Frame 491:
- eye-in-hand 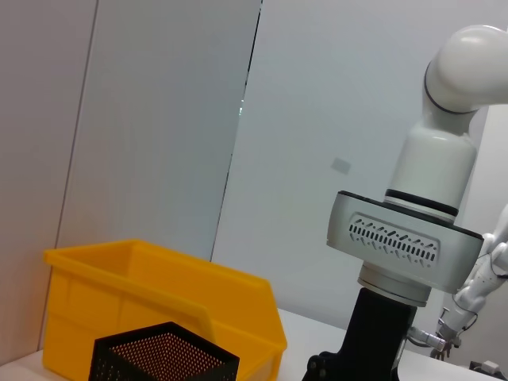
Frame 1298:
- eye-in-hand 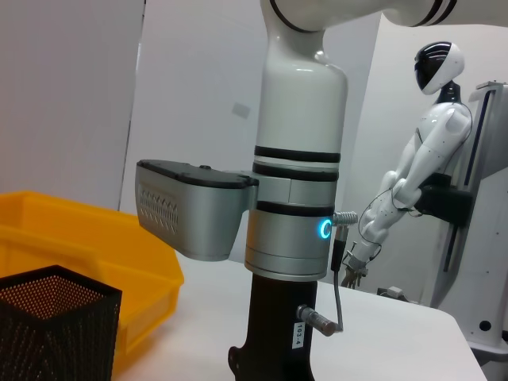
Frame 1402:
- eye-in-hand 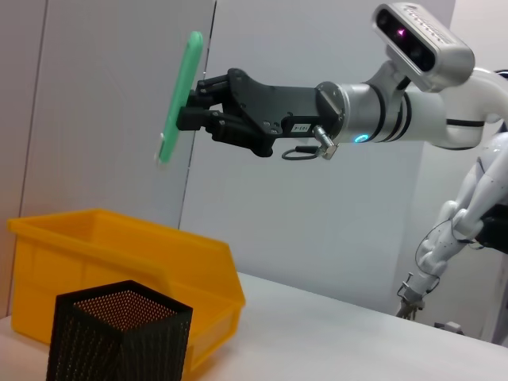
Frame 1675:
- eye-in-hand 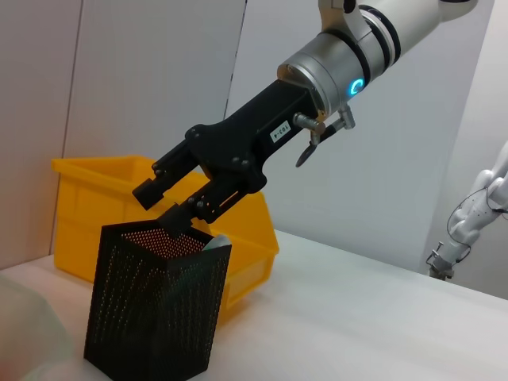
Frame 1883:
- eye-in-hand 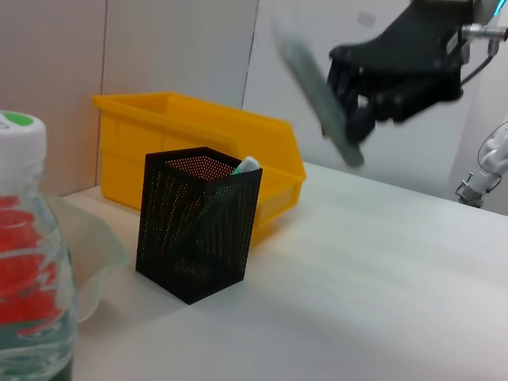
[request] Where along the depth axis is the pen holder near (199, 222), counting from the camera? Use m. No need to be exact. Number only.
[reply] 0.4
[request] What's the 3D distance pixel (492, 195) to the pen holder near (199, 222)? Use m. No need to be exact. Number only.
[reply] 2.5
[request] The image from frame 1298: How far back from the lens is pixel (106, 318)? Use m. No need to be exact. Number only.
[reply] 0.3
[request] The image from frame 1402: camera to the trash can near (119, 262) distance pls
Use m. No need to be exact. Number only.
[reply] 0.4
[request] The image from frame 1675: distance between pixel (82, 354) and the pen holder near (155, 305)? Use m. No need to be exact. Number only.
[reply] 0.1
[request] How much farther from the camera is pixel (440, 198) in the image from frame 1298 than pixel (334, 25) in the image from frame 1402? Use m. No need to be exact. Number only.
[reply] 1.1
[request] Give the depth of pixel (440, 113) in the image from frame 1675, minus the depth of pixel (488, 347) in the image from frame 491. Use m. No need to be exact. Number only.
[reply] -1.6
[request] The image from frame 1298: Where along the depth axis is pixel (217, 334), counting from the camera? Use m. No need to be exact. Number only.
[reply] 0.6
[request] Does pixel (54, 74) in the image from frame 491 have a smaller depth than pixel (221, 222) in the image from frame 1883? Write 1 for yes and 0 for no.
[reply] 0
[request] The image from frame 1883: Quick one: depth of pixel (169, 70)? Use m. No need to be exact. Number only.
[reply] 0.7
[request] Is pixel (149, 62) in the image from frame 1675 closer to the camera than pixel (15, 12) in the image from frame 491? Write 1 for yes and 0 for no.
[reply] 0
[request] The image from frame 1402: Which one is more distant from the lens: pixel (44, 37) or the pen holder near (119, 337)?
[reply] pixel (44, 37)
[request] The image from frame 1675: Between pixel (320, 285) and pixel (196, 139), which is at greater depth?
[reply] pixel (320, 285)
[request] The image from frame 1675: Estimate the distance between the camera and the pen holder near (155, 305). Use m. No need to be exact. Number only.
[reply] 0.3
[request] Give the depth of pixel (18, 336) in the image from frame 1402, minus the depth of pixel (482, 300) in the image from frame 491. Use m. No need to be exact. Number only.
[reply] -1.3
